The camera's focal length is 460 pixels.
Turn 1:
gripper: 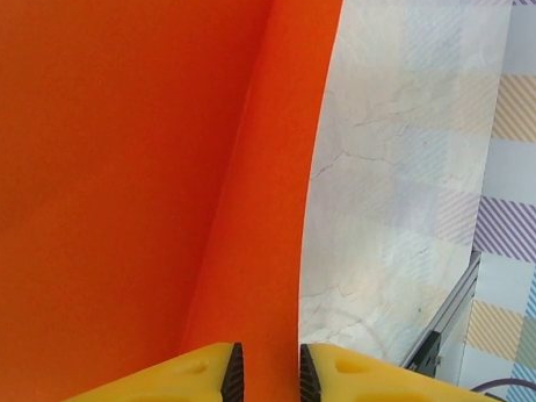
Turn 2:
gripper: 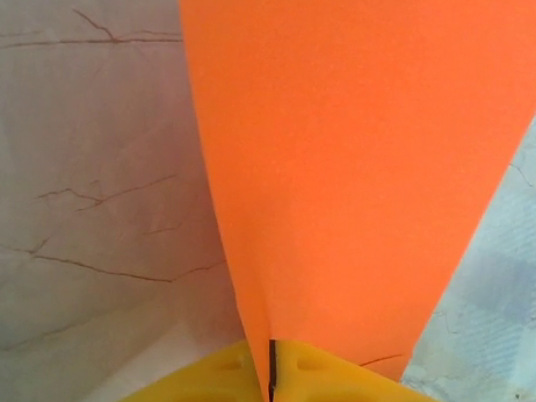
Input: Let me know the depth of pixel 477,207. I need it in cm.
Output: 10.8
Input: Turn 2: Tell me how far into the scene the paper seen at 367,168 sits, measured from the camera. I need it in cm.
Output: 9.2
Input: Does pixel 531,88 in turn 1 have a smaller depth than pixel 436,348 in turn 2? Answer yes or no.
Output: No
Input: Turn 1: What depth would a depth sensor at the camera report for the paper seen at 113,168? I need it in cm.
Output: 13.4
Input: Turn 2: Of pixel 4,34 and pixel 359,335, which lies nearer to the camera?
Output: pixel 4,34
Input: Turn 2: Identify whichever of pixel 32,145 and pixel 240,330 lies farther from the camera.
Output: pixel 240,330
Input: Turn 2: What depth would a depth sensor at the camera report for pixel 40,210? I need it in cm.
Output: 7.8
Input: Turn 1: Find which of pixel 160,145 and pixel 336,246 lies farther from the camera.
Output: pixel 336,246
